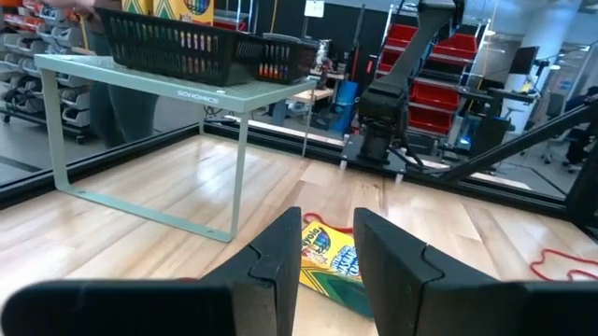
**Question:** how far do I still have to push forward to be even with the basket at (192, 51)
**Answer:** Approx. 21.8 centimetres.

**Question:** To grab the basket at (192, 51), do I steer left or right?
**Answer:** Left, judging by the image.

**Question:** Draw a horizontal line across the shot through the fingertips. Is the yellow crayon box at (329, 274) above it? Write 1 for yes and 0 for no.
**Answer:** 0.

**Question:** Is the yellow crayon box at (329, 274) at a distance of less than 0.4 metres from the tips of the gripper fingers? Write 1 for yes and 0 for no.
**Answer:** 1

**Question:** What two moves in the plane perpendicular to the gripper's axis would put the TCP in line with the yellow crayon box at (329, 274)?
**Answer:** Shift 1.4 centimetres to the right and 12.2 centimetres down.

